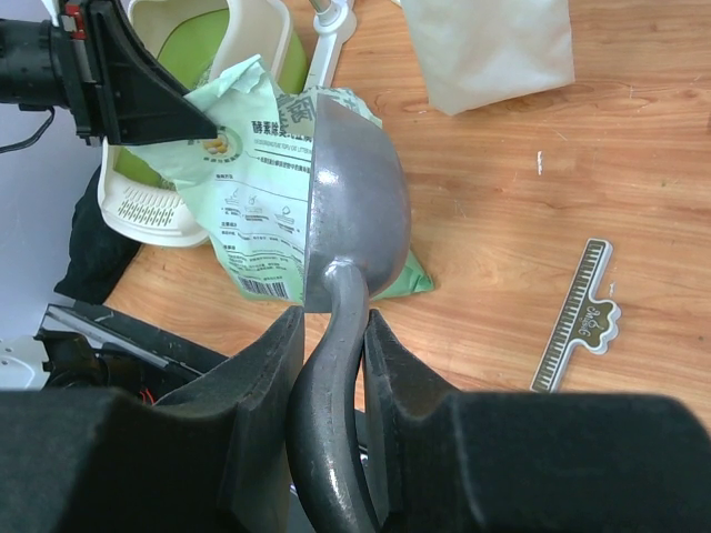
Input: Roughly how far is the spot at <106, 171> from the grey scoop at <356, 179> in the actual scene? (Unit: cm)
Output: approximately 60.4 cm
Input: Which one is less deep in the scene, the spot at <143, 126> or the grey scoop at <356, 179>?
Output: the grey scoop at <356, 179>
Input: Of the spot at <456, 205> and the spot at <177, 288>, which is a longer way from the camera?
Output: the spot at <177, 288>
